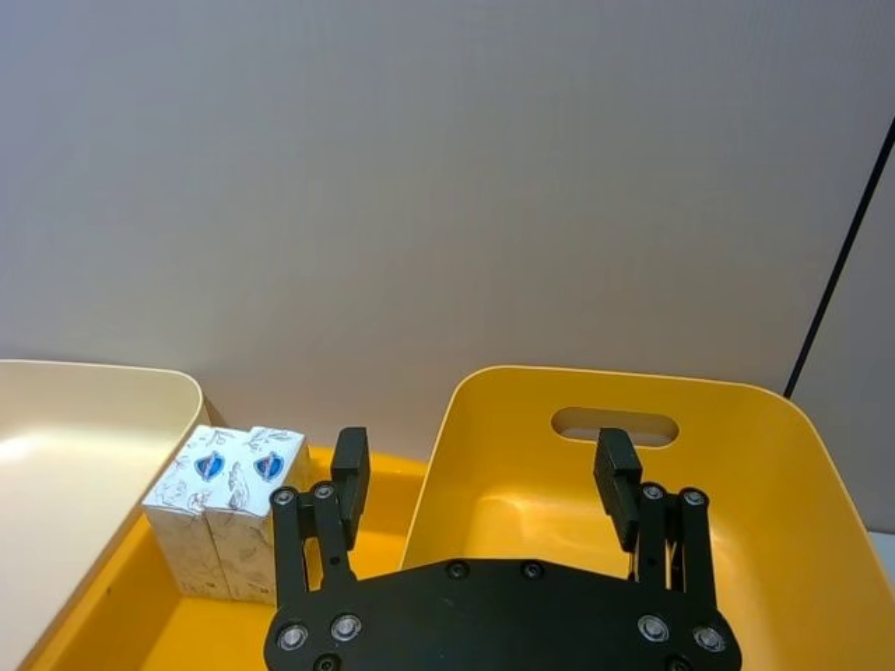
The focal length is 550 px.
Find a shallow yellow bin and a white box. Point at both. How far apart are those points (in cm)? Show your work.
Shallow yellow bin: at (806, 601), depth ≈ 28.0 cm
White box: at (274, 457), depth ≈ 31.6 cm
Difference in the image plane ≈ 29.2 cm
Depth difference = 31.6 - 28.0 = 3.6 cm
Straight-line distance = √(difference in the image plane² + depth difference²) = √(29.2² + 3.6²) = 29.4 cm
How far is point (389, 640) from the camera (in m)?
0.10
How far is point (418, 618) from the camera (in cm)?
10.8
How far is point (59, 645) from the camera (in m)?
0.27
